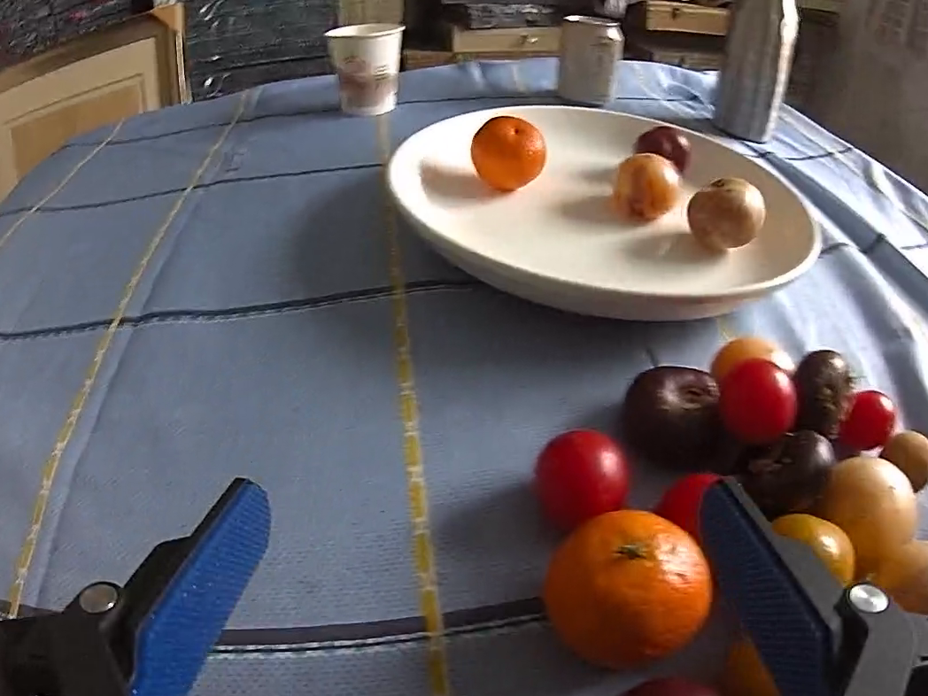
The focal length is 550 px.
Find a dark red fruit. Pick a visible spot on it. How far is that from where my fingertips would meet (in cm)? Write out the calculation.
Where the fingertips would meet: at (481, 477), depth ≈ 13.1 cm
Dark red fruit: at (581, 469), depth ≈ 15.9 cm
Forward = object depth - fingertip depth = 15.9 - 13.1 = 2.8 cm
Right of the fingertips ≈ 3.0 cm
Down from the fingertips ≈ 0.6 cm
Distance = sqrt(forward^2 + right^2 + down^2) = sqrt(2.8^2 + 3.0^2 + 0.6^2) = 4.1 cm
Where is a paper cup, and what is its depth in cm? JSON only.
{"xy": [365, 53], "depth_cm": 43.7}
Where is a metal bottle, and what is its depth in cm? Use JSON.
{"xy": [763, 26], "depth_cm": 40.8}
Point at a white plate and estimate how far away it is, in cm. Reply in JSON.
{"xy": [552, 241], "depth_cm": 29.3}
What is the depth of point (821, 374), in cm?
17.4
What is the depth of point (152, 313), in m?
0.247
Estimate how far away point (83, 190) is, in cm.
36.7
